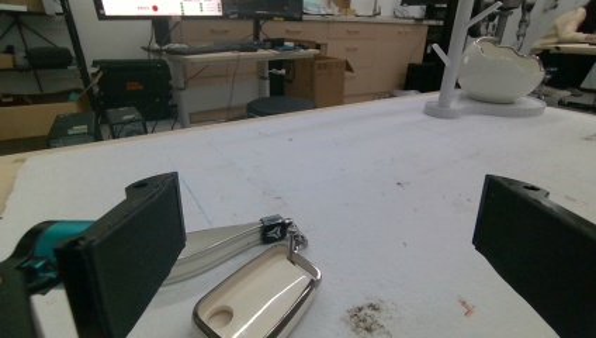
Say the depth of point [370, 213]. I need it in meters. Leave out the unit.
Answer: 0.24
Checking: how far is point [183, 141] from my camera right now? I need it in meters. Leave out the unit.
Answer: 0.38
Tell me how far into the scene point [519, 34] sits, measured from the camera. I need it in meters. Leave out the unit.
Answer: 3.20
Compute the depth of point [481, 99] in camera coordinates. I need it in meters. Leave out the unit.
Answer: 0.55
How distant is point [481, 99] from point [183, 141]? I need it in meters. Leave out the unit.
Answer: 0.51
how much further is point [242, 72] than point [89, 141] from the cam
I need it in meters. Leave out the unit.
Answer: 0.72
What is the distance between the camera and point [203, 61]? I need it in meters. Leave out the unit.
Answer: 1.32
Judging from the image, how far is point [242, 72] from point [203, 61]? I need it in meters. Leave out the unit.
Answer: 0.71
